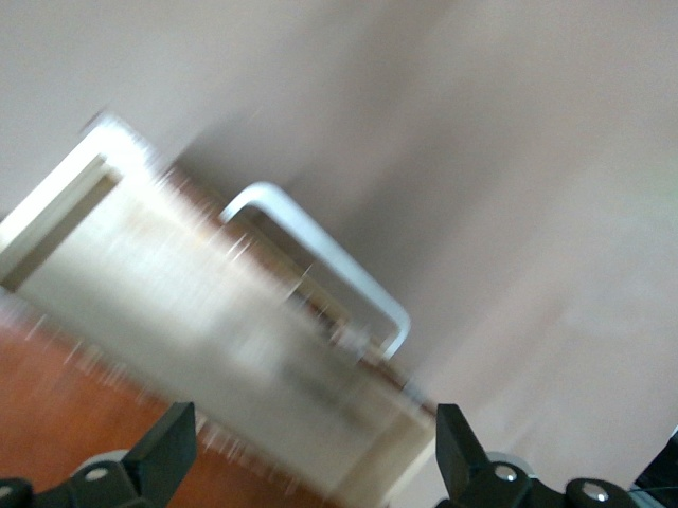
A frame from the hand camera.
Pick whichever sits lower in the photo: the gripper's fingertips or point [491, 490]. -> Point [491, 490]
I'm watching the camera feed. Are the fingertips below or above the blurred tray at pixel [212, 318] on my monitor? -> Below
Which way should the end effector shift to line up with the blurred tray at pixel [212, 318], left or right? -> Left
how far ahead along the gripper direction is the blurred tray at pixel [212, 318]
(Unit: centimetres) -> Approx. 11.8 centimeters
